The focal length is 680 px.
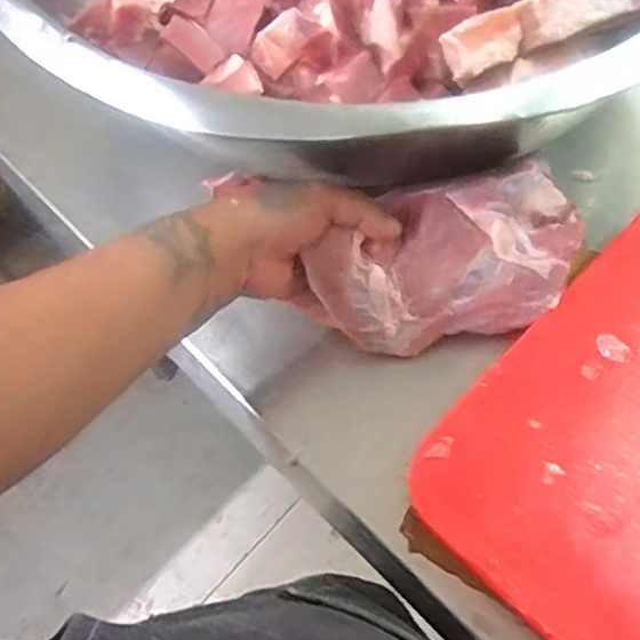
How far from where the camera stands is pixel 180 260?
1.402ft

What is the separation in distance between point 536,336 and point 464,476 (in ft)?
0.384

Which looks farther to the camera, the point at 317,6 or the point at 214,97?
the point at 317,6

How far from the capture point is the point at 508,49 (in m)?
0.468

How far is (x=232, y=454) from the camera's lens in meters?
1.518

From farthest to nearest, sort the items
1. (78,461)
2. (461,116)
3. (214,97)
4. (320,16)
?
(78,461)
(320,16)
(214,97)
(461,116)

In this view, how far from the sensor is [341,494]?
1.598 feet

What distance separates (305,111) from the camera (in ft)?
1.364

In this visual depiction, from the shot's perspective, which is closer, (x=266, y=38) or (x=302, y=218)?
(x=302, y=218)

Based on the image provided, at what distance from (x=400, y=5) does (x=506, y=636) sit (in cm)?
46.4

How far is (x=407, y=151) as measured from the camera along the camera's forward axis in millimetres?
511

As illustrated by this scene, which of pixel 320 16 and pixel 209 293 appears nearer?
pixel 209 293

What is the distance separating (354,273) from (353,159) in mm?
103

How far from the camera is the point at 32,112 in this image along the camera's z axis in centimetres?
70.4

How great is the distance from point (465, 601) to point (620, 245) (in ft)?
0.941

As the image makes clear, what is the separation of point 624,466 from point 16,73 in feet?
2.220

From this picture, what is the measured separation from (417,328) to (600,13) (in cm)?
27.2

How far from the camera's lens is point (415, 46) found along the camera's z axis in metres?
0.530

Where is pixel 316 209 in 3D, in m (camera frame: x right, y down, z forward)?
(-0.001, -0.075, 0.457)

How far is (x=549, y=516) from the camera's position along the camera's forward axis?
1.415 feet

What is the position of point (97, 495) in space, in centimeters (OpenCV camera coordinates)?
(-42.7, 34.1, 151.0)

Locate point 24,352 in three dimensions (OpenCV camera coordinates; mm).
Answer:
(-144, 14, 380)

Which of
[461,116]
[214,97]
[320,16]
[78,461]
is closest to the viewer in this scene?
[461,116]
